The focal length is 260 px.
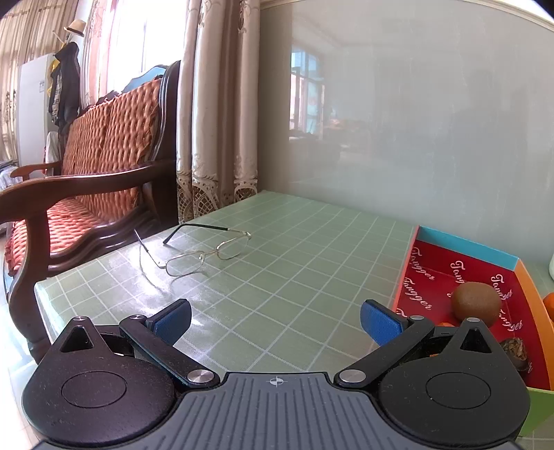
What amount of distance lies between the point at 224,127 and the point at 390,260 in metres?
0.483

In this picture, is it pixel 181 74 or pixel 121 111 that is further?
pixel 121 111

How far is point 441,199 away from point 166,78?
76.8 cm

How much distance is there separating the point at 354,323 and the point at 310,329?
1.67 inches

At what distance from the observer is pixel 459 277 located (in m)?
0.287

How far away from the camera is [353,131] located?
20.04 inches

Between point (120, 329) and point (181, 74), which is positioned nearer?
point (120, 329)

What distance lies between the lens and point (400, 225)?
0.462 m

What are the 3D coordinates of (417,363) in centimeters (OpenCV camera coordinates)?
(4.1, 3.6, 6.1)

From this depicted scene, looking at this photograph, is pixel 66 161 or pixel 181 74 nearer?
pixel 181 74

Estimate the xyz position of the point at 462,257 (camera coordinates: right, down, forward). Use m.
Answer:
(0.247, 0.024, 0.280)

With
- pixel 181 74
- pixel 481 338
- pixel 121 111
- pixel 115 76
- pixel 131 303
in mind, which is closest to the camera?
pixel 481 338

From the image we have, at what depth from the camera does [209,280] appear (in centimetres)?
27.8

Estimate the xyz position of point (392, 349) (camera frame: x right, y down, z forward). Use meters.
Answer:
(0.037, 0.035, 0.072)

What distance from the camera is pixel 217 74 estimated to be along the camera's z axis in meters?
0.505

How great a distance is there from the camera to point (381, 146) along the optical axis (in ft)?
1.594

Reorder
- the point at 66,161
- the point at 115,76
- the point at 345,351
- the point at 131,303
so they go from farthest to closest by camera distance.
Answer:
1. the point at 66,161
2. the point at 115,76
3. the point at 131,303
4. the point at 345,351

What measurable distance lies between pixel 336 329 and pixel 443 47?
1.807 feet

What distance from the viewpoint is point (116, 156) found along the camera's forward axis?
770mm

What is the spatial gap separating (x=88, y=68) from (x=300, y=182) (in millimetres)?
1714

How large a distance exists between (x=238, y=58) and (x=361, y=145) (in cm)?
35.7

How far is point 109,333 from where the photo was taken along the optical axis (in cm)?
7.9

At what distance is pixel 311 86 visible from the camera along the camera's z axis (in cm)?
52.1
